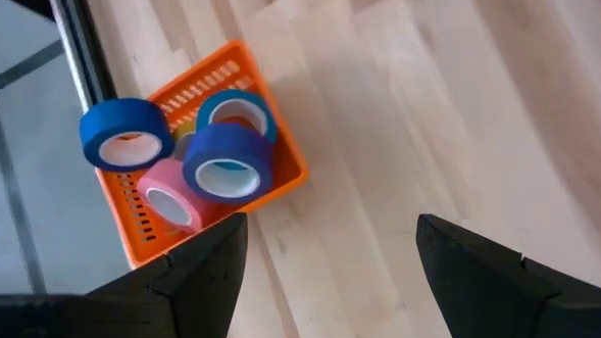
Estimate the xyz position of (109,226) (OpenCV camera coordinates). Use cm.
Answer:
(-77.7, 23.3, 134.6)

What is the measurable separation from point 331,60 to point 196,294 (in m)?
0.243

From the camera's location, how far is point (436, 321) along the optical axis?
0.241 m

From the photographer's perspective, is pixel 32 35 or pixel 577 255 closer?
pixel 577 255

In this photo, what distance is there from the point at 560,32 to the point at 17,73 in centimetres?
198.2

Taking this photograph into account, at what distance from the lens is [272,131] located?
24.8cm

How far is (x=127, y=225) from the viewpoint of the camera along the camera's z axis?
25.7 centimetres

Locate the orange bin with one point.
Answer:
[284, 175]

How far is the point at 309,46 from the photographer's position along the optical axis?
0.281m

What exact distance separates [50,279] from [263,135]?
5.388 ft

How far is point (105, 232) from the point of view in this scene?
135.0 centimetres

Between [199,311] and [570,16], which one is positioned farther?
[570,16]

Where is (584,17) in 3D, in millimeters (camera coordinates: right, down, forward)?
(200, -106, 229)

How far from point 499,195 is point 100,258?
4.966 feet

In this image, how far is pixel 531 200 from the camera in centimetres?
23.0

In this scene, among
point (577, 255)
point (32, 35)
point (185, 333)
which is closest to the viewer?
point (185, 333)

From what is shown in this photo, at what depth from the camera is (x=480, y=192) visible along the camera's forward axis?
0.239m

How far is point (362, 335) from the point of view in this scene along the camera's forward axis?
0.832 feet
